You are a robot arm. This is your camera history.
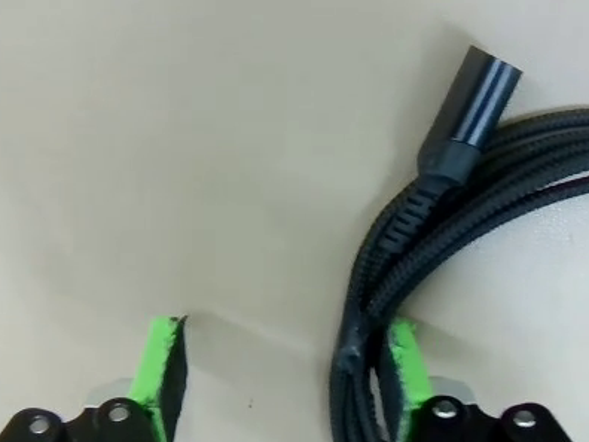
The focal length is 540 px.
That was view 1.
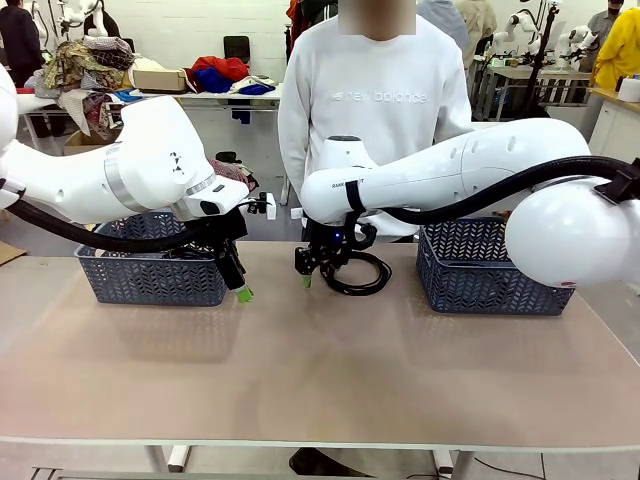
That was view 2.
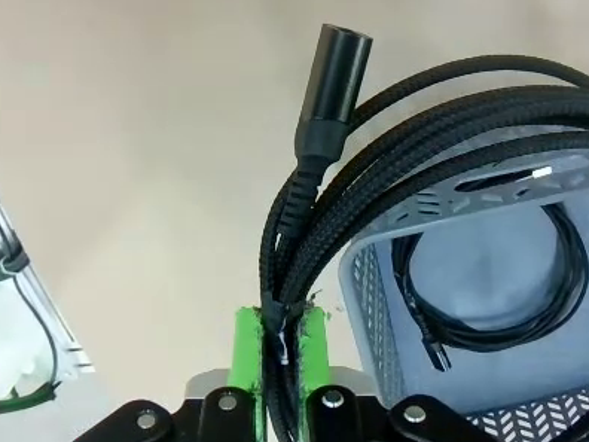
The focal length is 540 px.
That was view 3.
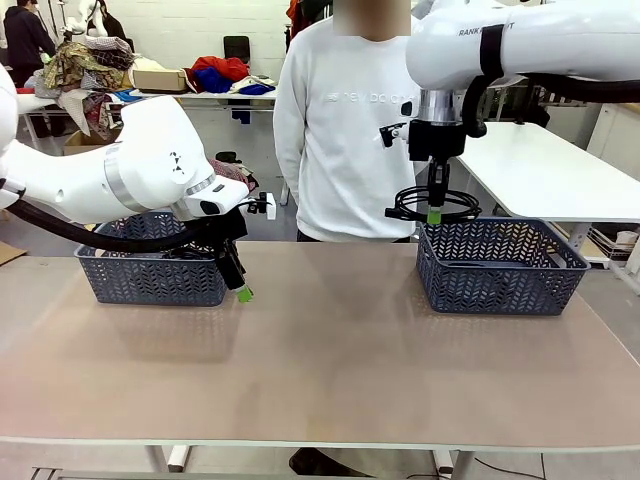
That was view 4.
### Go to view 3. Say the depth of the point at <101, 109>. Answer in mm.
377 mm

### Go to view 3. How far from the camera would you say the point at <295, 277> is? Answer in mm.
138 mm

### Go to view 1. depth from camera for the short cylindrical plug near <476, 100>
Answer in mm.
115 mm

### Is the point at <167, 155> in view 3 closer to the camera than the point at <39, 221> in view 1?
No

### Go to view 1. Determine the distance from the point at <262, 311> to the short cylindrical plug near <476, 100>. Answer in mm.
87 mm

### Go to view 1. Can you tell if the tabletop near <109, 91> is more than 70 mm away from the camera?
Yes

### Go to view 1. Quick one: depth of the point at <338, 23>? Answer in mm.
127 mm

